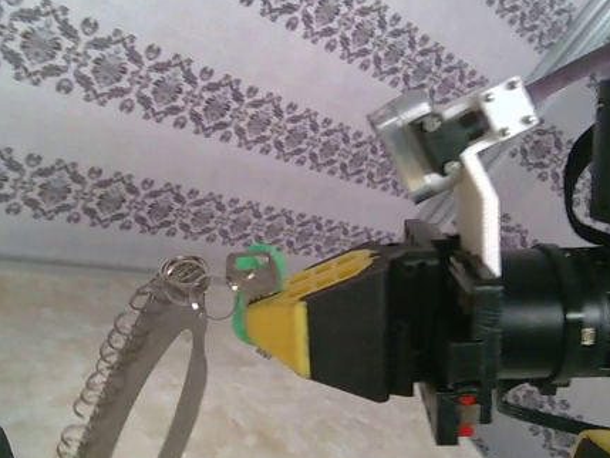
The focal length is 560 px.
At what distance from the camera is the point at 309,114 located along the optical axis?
64.8cm

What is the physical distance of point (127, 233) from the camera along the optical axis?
0.613 m

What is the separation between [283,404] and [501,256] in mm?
402

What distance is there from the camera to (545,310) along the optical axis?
22.1cm

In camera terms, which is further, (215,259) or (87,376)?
(215,259)

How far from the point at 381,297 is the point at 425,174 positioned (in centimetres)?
5.2

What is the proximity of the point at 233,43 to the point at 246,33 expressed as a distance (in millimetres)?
16

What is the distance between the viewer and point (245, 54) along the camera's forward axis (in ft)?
1.811

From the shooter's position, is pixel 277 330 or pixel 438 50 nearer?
pixel 277 330

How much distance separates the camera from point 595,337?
0.722 ft

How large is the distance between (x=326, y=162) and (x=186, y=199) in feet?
0.621

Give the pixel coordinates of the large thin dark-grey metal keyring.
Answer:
[181, 403]

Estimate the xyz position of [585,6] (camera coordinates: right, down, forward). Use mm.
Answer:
(387, -308, 794)

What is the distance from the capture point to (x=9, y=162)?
0.488 meters

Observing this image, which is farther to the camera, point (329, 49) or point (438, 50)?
point (438, 50)

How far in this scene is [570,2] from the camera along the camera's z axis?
77.1cm

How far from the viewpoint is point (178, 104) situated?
1.793 ft

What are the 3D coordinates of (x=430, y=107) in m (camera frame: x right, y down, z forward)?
(0.048, -0.047, 0.219)
